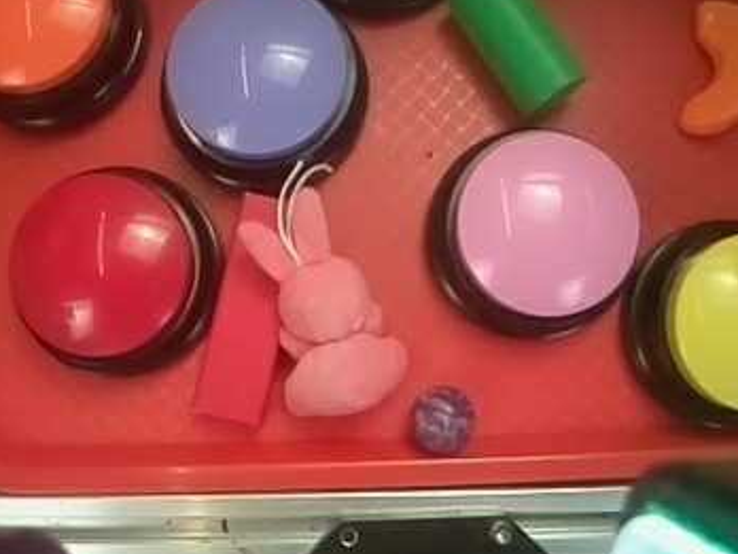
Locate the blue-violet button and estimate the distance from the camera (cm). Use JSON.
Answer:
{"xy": [266, 77], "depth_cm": 28.0}

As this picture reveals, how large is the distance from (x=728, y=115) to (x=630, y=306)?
0.313ft

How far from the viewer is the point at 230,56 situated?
0.281 m

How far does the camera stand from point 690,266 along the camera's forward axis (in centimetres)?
27.5

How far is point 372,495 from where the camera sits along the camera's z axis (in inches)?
11.20

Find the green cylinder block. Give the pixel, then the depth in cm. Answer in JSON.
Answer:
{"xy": [518, 32], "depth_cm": 28.8}

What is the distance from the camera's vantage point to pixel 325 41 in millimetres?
282

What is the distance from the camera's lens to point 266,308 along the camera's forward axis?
28.6cm

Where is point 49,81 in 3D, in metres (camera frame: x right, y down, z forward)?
(-0.130, -0.080, 0.285)

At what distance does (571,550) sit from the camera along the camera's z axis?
0.283m

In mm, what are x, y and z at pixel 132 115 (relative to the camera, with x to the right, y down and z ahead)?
(-104, -71, 310)

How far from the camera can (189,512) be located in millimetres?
286

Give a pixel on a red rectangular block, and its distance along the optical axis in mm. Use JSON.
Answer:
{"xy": [238, 338], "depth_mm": 286}

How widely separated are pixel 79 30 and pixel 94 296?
0.109m

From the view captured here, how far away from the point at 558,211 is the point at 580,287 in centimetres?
3.1

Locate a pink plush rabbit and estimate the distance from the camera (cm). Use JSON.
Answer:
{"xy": [323, 317], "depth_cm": 26.9}

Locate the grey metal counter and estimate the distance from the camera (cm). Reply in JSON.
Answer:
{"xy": [208, 548], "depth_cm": 28.5}

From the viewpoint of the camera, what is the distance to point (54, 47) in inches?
11.15

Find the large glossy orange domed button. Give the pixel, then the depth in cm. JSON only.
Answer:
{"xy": [30, 11], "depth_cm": 28.3}

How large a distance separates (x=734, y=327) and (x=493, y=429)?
10.4 centimetres
